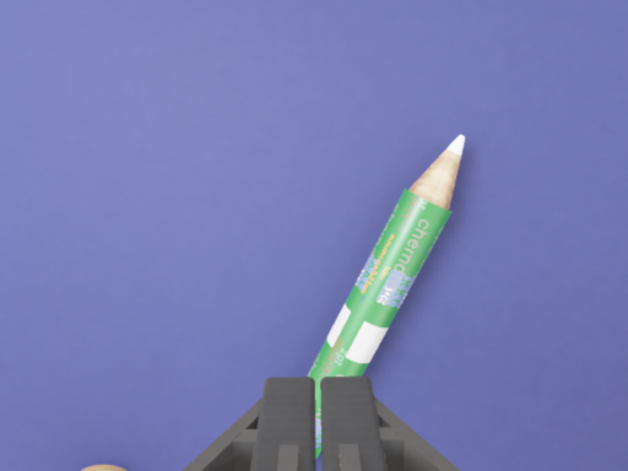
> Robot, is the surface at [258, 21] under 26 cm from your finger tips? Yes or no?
yes
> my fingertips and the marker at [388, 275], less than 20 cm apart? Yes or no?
yes
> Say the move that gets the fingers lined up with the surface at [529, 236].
right by 7 cm, then up by 0 cm
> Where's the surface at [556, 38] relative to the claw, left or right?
right
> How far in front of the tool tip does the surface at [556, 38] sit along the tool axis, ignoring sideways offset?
10 cm
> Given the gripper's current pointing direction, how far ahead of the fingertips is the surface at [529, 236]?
9 cm
